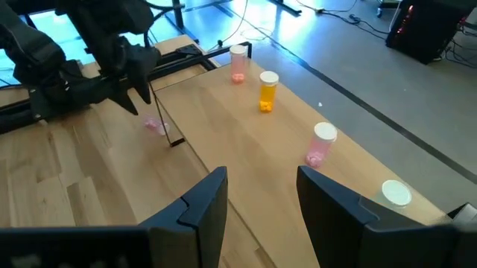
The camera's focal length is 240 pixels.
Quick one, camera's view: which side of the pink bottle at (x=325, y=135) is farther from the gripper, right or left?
Right
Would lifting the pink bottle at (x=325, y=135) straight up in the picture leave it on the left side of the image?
No
